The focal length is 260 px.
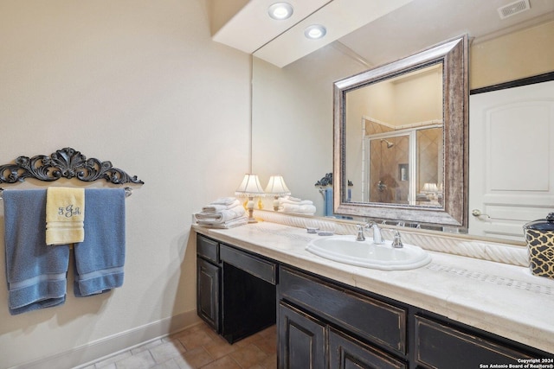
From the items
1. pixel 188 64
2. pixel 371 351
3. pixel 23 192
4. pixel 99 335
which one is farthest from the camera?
pixel 188 64

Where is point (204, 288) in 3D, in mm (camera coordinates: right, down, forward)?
(-567, 814, 2061)

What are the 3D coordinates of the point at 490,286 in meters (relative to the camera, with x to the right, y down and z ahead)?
(0.71, 0.34, 0.87)

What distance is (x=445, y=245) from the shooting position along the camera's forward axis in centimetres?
129

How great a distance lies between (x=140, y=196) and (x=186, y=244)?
0.53 m

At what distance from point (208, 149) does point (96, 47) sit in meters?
0.99

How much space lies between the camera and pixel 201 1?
2184mm

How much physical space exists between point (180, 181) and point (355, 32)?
5.53 ft

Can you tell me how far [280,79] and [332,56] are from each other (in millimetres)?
584

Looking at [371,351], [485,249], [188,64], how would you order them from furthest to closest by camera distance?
[188,64], [485,249], [371,351]

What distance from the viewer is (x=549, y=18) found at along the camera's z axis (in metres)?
1.06

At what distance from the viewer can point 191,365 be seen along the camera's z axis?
169 centimetres

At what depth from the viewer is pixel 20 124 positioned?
1492mm

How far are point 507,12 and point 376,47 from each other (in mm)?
633

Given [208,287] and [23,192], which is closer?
[23,192]

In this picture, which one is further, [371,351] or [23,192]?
[23,192]

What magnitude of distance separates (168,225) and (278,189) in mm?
931

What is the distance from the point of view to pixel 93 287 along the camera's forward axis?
162cm

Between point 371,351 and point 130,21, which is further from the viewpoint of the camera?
point 130,21

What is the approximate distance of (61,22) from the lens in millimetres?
1612

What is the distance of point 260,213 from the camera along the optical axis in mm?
2473

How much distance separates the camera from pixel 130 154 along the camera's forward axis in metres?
1.85

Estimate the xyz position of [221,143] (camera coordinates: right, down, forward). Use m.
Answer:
(-0.49, -0.36, 2.32)
